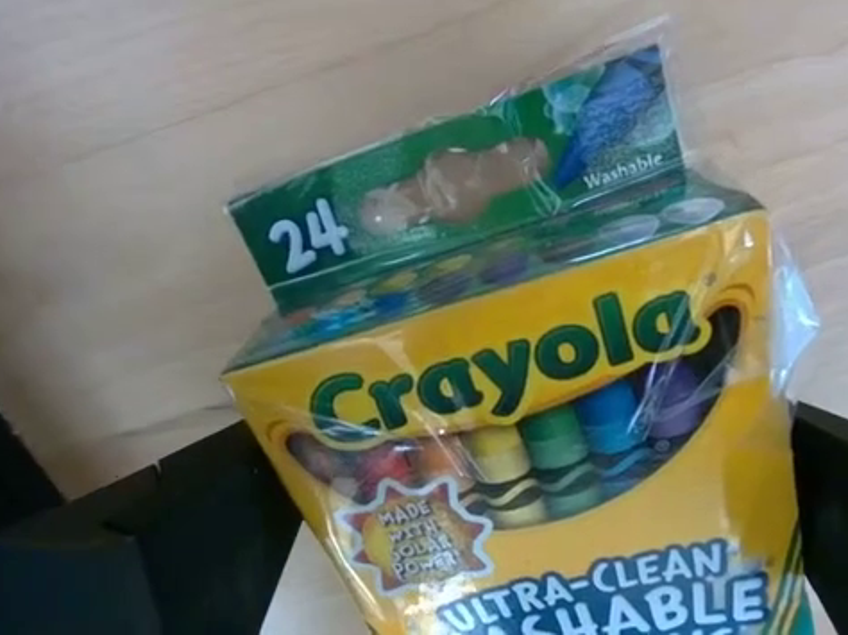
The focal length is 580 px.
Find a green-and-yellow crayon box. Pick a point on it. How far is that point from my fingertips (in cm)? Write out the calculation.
Where the fingertips would meet: at (520, 420), depth ≈ 11.0 cm
Green-and-yellow crayon box: at (507, 376), depth ≈ 7.4 cm
Forward = object depth - fingertip depth = 7.4 - 11.0 = -3.6 cm
Right of the fingertips ≈ -0.5 cm
Down from the fingertips ≈ -1.2 cm
Distance = √(forward² + right² + down²) = √((-3.6)² + (-0.5)² + (-1.2)²) = 3.8 cm
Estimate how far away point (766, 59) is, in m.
0.088
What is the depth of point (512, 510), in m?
0.081
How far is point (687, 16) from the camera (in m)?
0.086
